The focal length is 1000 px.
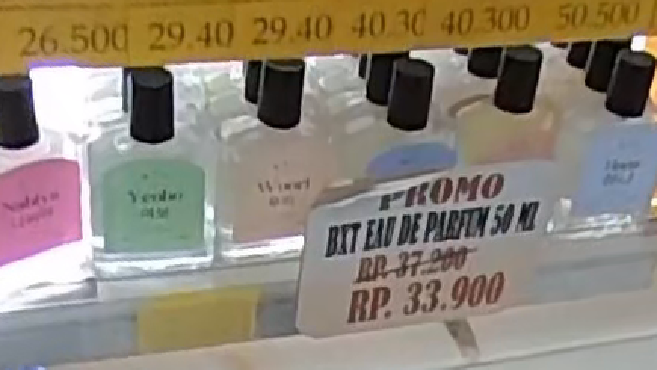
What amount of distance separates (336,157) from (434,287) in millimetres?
86

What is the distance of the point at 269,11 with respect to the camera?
0.357 m

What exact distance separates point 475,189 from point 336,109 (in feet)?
0.298

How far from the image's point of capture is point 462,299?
0.526 meters

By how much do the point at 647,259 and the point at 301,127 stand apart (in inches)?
8.21

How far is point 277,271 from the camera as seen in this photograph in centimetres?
48.5

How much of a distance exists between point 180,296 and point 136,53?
163mm

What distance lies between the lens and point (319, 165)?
0.491 meters

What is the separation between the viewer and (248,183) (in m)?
0.490

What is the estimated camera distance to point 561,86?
545mm

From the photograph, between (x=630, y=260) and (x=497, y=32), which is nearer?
(x=497, y=32)

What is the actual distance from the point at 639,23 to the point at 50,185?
0.889ft

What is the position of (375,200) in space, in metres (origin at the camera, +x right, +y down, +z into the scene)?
(0.022, 0.007, 0.459)

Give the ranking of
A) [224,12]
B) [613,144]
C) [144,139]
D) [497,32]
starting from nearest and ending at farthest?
1. [224,12]
2. [497,32]
3. [144,139]
4. [613,144]

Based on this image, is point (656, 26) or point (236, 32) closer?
point (236, 32)

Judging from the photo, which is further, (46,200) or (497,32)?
(46,200)

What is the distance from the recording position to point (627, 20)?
0.405 m

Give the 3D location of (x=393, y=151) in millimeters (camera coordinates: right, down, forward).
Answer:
(32, -16, 488)

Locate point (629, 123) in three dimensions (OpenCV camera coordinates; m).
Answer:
(0.157, -0.032, 0.523)

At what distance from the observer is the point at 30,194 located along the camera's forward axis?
0.460 meters

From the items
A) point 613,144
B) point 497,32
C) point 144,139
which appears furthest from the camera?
point 613,144

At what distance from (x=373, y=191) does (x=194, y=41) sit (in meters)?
0.130

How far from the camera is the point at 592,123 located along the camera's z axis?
52.2 centimetres
